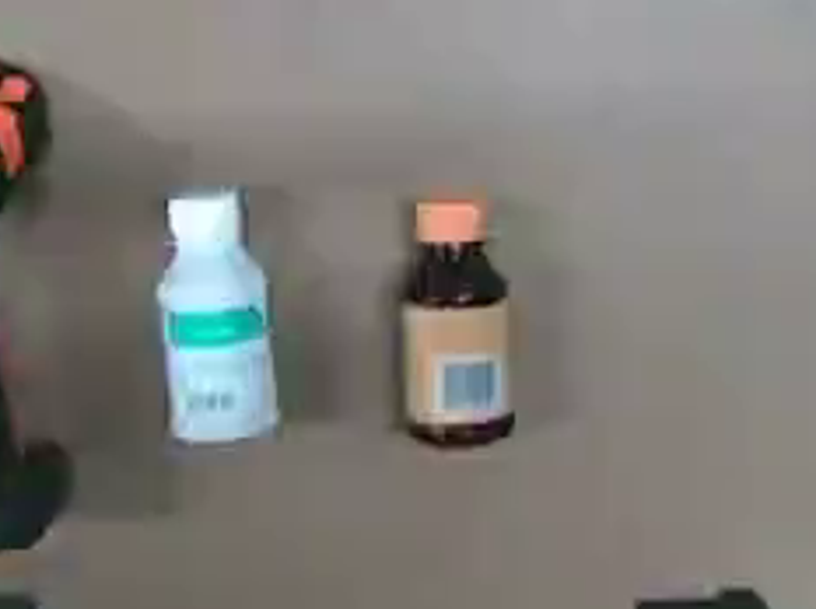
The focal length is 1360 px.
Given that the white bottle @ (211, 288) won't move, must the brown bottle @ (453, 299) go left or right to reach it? left
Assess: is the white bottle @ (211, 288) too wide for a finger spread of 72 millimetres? No.
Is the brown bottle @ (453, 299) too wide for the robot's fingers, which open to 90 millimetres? No.
